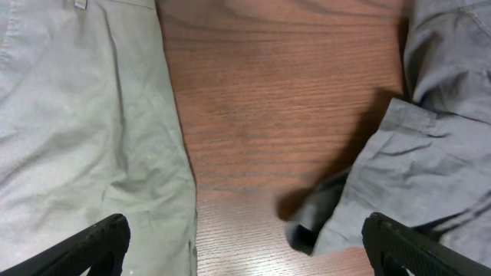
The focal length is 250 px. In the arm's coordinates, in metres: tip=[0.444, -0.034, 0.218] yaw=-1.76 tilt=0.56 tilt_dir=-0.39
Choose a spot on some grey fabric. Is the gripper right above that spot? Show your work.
Grey fabric: pixel (420, 160)
Going straight down, the gripper lands at: (225, 180)
Offset right in the picture ≈ 0.233 m
Offset up in the picture ≈ 0.026 m
Picture right, in the arm's axes = (cos(yaw), sin(yaw)) = (cos(-1.76), sin(-1.76)) = (-0.188, -0.982)
Picture up, in the arm's axes = (-sin(yaw), cos(yaw)) = (0.982, -0.188)
Move = offset right * picture right + offset up * picture up = 0.233 * (-0.188, -0.982) + 0.026 * (0.982, -0.188) = (-0.018, -0.234) m
Target = tip + move = (0.444, -0.034) + (-0.018, -0.234) = (0.426, -0.268) m
Distance to move = sqrt((-0.018)^2 + (-0.234)^2) = 0.235 m
Lined up (within 0.02 m)? 0.235 >= 0.02, so no
